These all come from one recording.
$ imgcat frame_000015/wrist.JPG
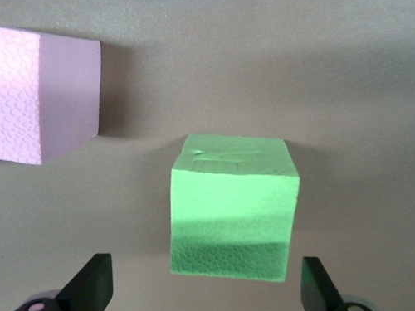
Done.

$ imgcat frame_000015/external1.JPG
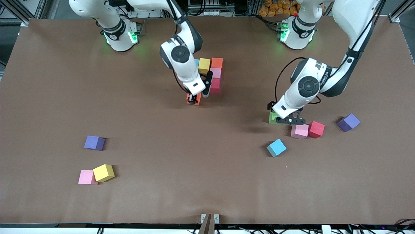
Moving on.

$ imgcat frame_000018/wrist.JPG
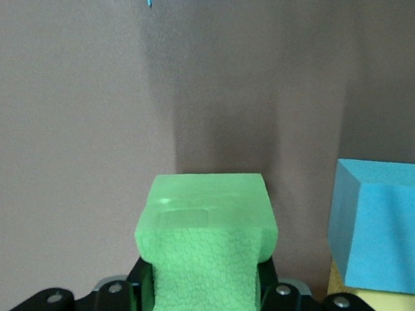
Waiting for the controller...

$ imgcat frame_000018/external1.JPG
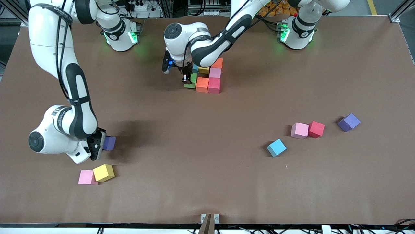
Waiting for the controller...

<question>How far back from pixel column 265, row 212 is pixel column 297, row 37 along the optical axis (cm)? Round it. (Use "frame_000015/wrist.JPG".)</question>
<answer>~3 cm</answer>
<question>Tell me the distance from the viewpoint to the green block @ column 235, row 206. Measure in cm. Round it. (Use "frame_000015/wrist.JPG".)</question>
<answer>~15 cm</answer>
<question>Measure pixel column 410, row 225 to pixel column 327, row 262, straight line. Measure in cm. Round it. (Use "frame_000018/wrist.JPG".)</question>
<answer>~8 cm</answer>
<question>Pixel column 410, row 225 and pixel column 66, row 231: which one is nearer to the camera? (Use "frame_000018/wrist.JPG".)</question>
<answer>Pixel column 410, row 225</answer>
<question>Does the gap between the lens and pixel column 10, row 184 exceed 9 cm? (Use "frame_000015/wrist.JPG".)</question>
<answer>Yes</answer>
